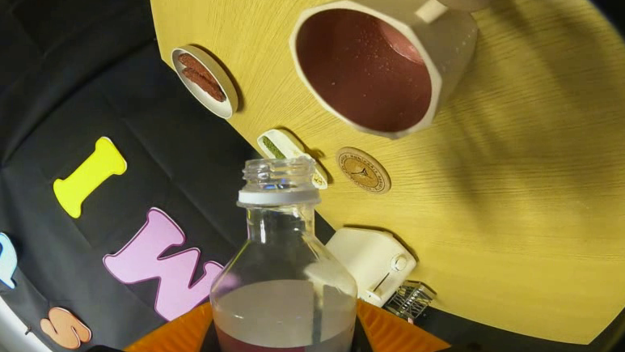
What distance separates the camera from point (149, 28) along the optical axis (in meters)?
0.731

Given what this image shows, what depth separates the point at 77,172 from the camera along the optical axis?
611mm

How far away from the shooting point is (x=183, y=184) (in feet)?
2.303

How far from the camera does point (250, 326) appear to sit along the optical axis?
80 millimetres

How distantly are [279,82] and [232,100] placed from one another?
14.5 centimetres

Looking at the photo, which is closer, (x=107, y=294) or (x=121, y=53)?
(x=107, y=294)

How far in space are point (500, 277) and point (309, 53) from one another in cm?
45.0

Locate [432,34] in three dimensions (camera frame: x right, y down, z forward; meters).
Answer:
(0.043, -0.057, 0.073)

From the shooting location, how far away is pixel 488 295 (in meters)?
0.374

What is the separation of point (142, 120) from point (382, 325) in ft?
2.920

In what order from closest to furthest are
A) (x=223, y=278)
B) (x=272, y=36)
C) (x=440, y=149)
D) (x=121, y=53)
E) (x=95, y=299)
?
1. (x=223, y=278)
2. (x=440, y=149)
3. (x=272, y=36)
4. (x=95, y=299)
5. (x=121, y=53)

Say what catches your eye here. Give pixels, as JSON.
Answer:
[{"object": "tabletop", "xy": [558, 214]}]

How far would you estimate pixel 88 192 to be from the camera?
0.611 meters

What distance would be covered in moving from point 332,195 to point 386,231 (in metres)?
0.140

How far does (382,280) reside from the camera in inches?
16.33

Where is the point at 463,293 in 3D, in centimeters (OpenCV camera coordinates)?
(32.9, 27.4, 44.2)

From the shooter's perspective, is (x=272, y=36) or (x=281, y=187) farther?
(x=272, y=36)

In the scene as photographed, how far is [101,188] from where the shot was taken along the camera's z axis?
628 millimetres
